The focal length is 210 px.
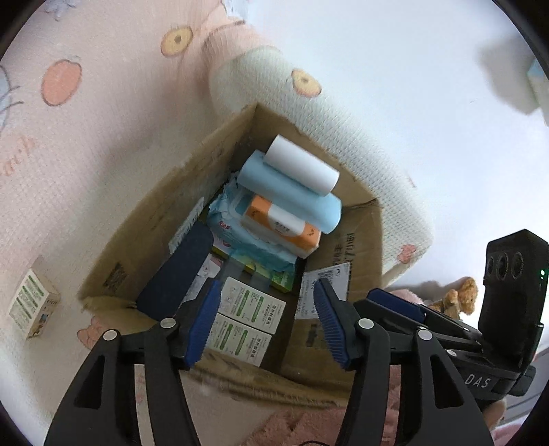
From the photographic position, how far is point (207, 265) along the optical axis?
28.3 cm

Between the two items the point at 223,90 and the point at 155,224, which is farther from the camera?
the point at 223,90

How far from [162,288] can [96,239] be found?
139mm

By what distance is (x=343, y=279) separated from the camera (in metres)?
0.261

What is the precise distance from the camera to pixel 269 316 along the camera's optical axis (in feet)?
0.941

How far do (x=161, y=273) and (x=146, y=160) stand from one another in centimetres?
21.1

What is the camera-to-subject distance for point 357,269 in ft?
0.835

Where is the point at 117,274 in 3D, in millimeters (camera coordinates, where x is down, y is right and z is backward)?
(38, -131, -140)

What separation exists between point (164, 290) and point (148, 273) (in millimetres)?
33

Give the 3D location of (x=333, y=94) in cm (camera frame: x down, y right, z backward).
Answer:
(-23.4, 10.5, -30.3)

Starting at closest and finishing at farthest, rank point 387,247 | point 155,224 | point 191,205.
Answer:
point 155,224 → point 191,205 → point 387,247

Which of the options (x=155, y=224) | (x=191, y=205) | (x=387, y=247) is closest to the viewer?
(x=155, y=224)

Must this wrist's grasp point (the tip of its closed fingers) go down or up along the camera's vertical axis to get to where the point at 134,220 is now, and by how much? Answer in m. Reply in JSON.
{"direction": "up", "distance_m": 0.041}

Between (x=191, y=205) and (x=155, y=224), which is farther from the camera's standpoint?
(x=191, y=205)

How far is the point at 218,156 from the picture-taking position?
23.3cm

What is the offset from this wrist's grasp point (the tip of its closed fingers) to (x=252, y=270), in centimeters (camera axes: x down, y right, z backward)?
(2.7, -3.0, -17.6)

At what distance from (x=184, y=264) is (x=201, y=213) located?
79mm

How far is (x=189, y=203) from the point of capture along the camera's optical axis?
22.7 centimetres

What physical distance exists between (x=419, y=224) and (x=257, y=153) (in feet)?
1.044

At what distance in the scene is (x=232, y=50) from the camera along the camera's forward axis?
0.258 m

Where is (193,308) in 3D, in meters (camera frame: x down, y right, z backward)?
(0.037, -0.037, -0.088)

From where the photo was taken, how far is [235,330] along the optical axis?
0.847 feet

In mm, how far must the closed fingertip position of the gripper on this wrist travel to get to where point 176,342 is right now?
74

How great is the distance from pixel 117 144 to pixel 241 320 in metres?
0.335

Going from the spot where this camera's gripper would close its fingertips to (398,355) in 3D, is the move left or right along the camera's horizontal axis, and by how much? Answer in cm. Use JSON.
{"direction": "right", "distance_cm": 4.9}

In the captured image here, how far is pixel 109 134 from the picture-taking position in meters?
0.231
